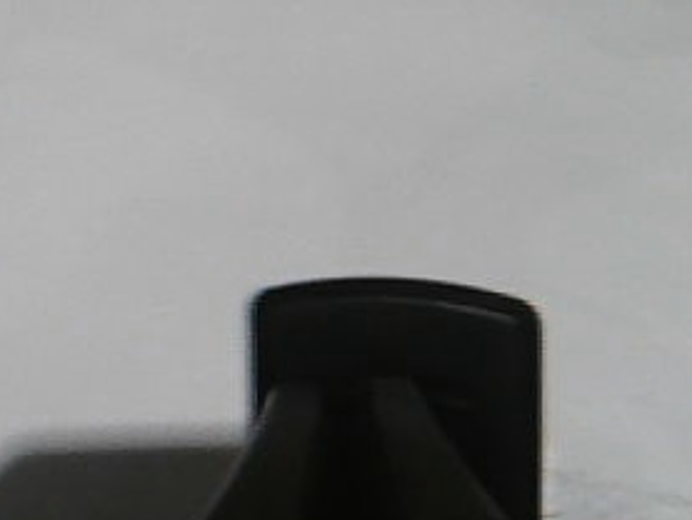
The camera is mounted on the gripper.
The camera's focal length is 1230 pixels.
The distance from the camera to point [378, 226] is 0.228 metres.
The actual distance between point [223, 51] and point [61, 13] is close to 0.035 metres.
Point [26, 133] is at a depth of 0.239 metres.
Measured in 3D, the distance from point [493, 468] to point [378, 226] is 0.097 metres.
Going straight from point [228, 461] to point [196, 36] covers 0.083 metres.
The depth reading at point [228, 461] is 0.219 metres.
